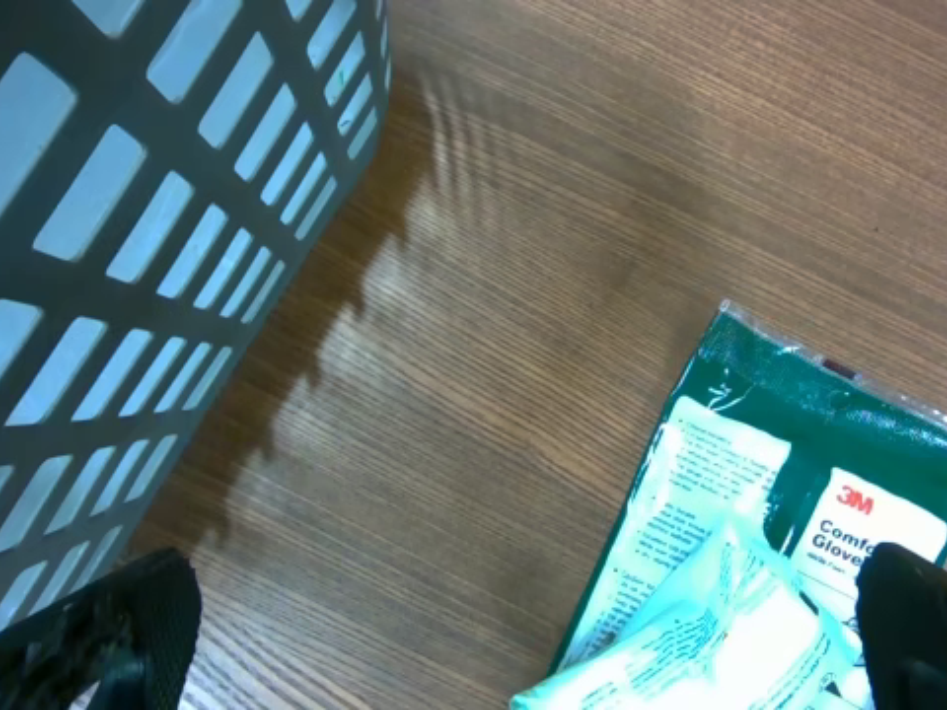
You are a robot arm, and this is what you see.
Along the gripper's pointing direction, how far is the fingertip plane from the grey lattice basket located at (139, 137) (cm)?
5.5 centimetres

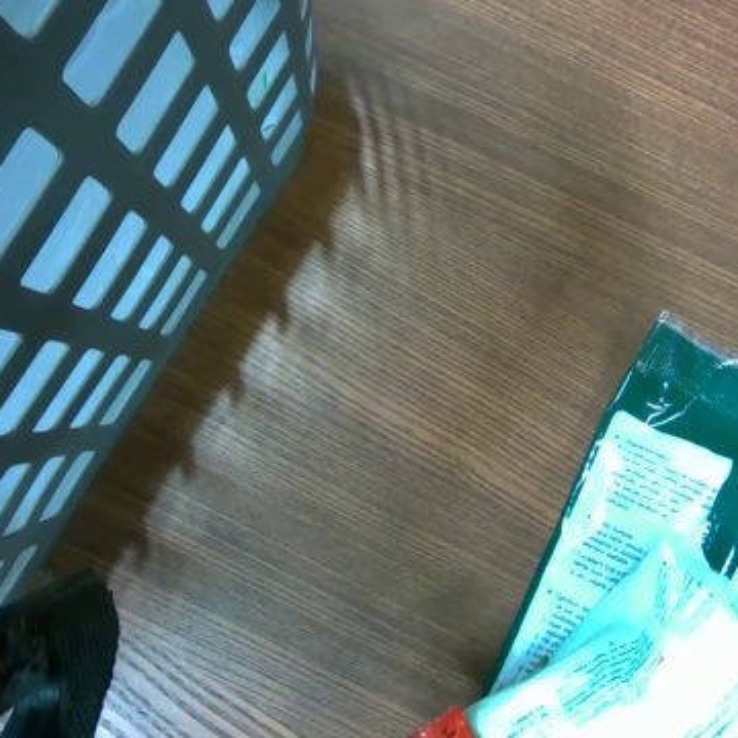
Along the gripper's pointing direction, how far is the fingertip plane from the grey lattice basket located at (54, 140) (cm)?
5.5 centimetres

